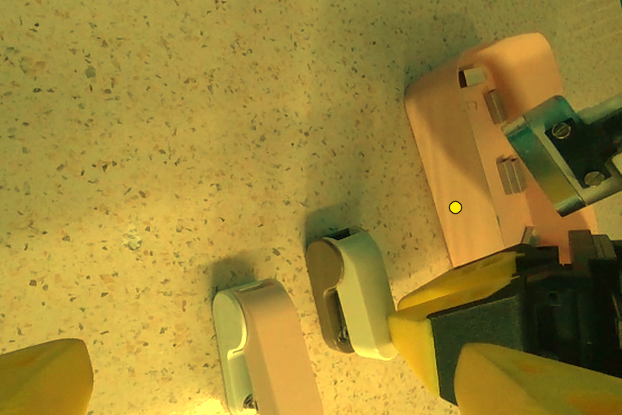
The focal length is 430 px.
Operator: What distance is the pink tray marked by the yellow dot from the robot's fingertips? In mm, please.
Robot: Approximately 220mm.
